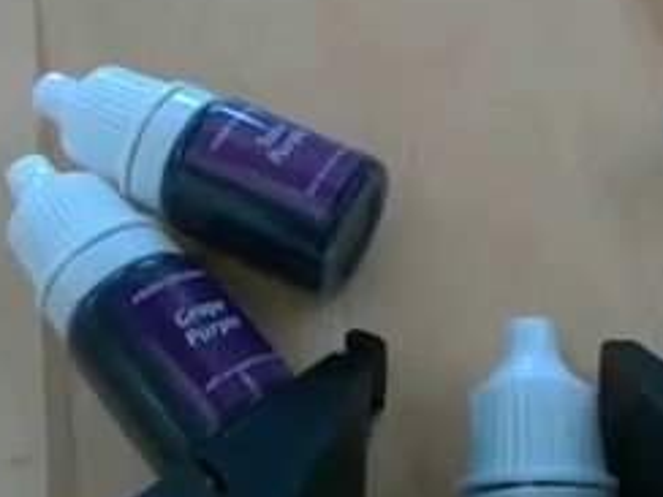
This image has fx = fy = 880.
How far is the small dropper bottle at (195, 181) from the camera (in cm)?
11.9
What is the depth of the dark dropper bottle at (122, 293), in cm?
10.7
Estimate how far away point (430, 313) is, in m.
0.122
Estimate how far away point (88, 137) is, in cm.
12.1
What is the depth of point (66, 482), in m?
0.115
